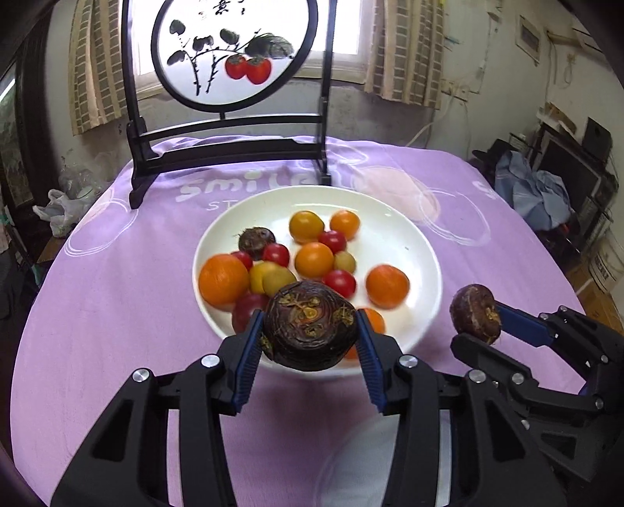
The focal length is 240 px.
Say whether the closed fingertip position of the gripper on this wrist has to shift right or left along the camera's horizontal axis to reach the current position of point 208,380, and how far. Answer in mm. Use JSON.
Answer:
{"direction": "left", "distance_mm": 33}

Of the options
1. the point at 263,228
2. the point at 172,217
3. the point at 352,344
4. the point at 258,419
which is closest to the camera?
the point at 352,344

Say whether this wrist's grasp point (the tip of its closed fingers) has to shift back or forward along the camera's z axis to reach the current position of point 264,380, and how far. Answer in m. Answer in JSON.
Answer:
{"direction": "forward", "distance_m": 0.044}

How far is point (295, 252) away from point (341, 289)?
0.08m

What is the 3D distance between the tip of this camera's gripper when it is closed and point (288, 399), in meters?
0.09

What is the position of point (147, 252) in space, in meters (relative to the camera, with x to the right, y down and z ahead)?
(-0.206, -0.007, 0.257)

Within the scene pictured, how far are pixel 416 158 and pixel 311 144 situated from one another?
260 mm

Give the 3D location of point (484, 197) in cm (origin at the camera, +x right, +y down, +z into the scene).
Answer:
(37.5, -12.9, 40.1)

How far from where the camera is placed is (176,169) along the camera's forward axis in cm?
37.7

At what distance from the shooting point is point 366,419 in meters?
0.15

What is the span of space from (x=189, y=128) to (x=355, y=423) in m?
0.46

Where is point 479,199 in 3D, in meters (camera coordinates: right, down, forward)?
(0.349, -0.117, 0.390)

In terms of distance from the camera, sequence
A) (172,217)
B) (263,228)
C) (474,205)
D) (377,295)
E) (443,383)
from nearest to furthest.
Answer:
(443,383)
(377,295)
(263,228)
(172,217)
(474,205)

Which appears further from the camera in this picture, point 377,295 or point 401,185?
point 401,185

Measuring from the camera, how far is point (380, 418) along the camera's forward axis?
0.16 metres

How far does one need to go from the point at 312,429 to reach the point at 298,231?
19.7cm

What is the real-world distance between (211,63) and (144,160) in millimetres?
216

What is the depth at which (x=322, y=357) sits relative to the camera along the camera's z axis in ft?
0.32

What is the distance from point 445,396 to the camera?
61mm

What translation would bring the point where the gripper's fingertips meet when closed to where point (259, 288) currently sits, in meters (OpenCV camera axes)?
(-0.040, -0.009, 0.065)

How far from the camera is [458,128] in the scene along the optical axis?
3.041 feet

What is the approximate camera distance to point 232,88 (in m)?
0.29

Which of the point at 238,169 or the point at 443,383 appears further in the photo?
the point at 238,169

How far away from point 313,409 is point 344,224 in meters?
0.20

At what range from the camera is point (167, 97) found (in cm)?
71.1

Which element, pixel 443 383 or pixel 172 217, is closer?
pixel 443 383

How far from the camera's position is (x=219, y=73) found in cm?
27.5
